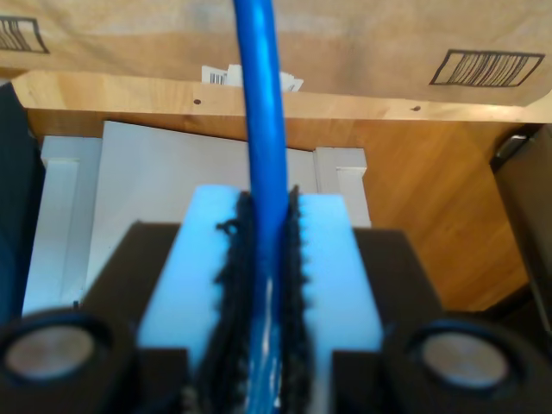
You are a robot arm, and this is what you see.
[request] I want to know how far pixel column 104, row 58 is from the camera. A rough figure will do. Use a full sentence.
[reply] Pixel column 104, row 58 appears at a camera distance of 0.4 m.
[request] What distance separates pixel column 144, row 212 from the camera? A rough figure will do. Use a full sentence.
[reply] The estimated depth of pixel column 144, row 212 from the camera is 1.9 m.
[request] I need to know: is pixel column 171, row 196 over 1 m from the camera? Write 1 for yes and 0 for no.
[reply] 1
[request] Pixel column 128, row 125 or pixel column 406, row 37: which one is farther away from the camera? Use a full sentence.
[reply] Between pixel column 128, row 125 and pixel column 406, row 37, the one lying at greater depth is pixel column 128, row 125.
[request] For my depth test, please say which of pixel column 122, row 185 and pixel column 429, row 83 is the farther object. Use a full sentence.
[reply] Between pixel column 122, row 185 and pixel column 429, row 83, the more distant from the lens is pixel column 122, row 185.
[request] Can you measure pixel column 128, row 125 to pixel column 406, row 37? A rough figure will do. Use a full sentence.
[reply] Pixel column 406, row 37 lies at a distance from pixel column 128, row 125 of about 1.8 m.
